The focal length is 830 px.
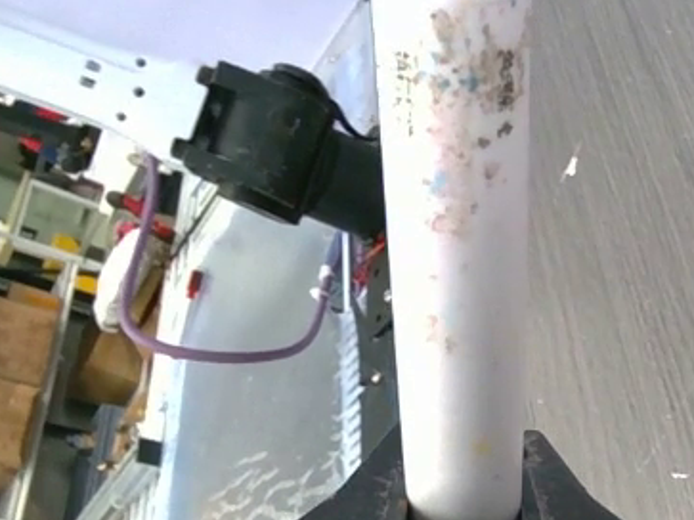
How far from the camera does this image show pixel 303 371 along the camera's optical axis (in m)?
0.652

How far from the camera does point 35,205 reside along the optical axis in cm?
467.0

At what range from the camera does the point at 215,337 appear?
0.886 metres

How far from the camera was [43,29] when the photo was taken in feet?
1.735

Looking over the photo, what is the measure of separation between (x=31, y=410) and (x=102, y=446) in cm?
34.8

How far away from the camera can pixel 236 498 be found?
69.1cm

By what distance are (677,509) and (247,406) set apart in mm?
489

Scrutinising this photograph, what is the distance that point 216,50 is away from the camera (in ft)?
2.878

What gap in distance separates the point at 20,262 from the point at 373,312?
4.224m

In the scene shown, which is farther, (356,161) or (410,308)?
(356,161)

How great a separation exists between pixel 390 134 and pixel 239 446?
0.664m

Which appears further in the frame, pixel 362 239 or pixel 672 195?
pixel 362 239

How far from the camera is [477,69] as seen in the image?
0.076m

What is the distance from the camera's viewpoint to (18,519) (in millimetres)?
3712

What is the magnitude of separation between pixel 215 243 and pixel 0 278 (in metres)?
3.621

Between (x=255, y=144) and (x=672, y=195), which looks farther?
(x=255, y=144)

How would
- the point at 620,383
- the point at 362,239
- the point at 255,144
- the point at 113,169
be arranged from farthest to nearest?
the point at 113,169
the point at 362,239
the point at 255,144
the point at 620,383

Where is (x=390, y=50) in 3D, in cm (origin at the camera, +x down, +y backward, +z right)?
(-1.9, -7.9, 0.4)

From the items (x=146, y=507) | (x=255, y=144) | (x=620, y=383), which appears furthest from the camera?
(x=146, y=507)

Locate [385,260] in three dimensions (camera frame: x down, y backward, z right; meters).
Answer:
(0.001, -0.571, 0.028)

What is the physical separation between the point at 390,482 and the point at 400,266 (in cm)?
3.6

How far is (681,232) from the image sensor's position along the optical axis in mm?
347

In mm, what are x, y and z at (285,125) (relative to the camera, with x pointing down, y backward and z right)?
(-80, -519, -34)
